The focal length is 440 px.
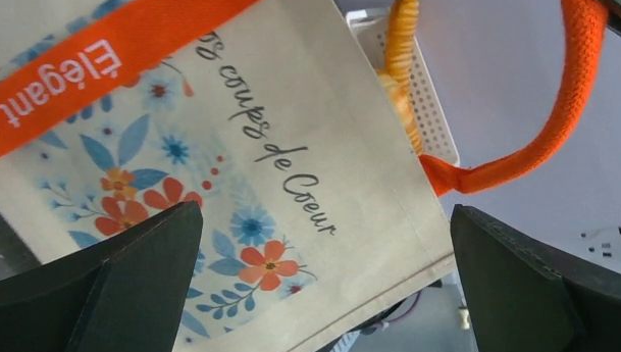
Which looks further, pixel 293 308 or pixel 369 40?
pixel 369 40

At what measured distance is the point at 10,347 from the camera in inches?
2.54

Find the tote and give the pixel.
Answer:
(206, 114)

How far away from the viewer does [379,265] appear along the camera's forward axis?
29.0cm

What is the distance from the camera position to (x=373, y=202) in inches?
10.91

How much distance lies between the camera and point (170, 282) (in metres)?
0.12

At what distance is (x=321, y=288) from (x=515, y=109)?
56.1 cm

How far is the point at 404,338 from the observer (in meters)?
0.69

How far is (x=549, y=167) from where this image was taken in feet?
2.37

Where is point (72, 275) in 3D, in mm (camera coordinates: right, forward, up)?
(-45, 85, -19)

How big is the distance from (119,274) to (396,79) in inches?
27.09

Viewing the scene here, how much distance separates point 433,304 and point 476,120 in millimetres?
332

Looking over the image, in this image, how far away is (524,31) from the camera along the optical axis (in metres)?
0.65

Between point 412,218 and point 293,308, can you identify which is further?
point 293,308

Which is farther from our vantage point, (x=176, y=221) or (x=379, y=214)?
(x=379, y=214)

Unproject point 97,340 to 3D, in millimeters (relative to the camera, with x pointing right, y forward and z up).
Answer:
(-40, 87, -31)

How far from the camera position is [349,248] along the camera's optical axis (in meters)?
0.29

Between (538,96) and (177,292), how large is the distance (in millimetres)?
702
